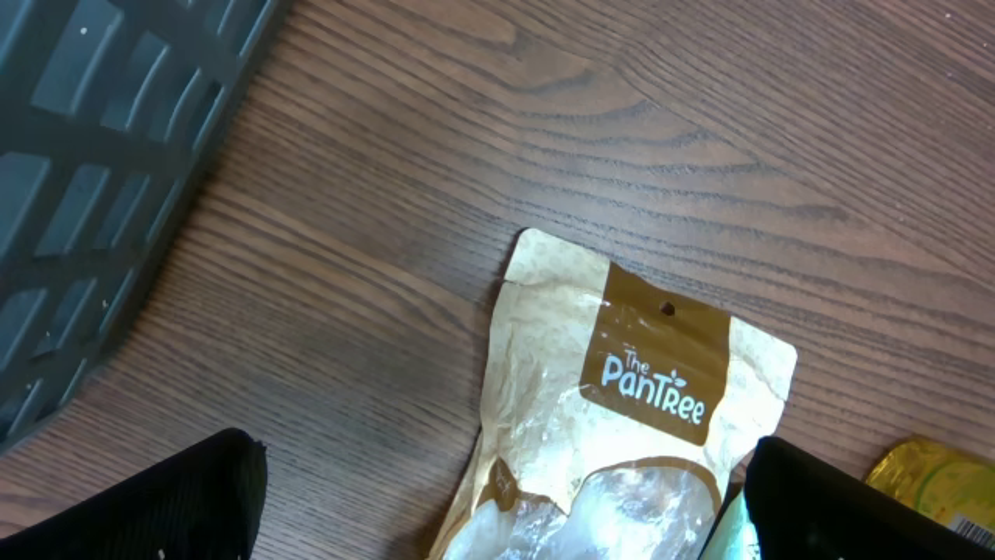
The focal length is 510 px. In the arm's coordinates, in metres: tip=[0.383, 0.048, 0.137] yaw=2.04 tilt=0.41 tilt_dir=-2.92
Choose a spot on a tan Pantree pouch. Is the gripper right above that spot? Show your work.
Tan Pantree pouch: at (638, 381)
Spot straight below the gripper: (463, 335)
Error right in the image ≈ 0.073 m
Error up in the image ≈ -0.016 m
Image right, in the arm's axes = (cos(yaw), sin(yaw)) = (cos(2.04), sin(2.04)) = (-0.452, 0.892)
Image up, in the arm's axes = (-sin(yaw), cos(yaw)) = (-0.892, -0.452)
Move = error right · image right + error up · image up = 0.073 · (-0.452, 0.892) + (-0.016) · (-0.892, -0.452) = (-0.019, 0.072) m
Goal = tip + move = (0.383, 0.048) + (-0.019, 0.072) = (0.364, 0.120) m
Length of the move = √((-0.019)² + 0.072²) = 0.074 m
Lined up (within 0.02 m)? 0.074 ≥ 0.02, so no
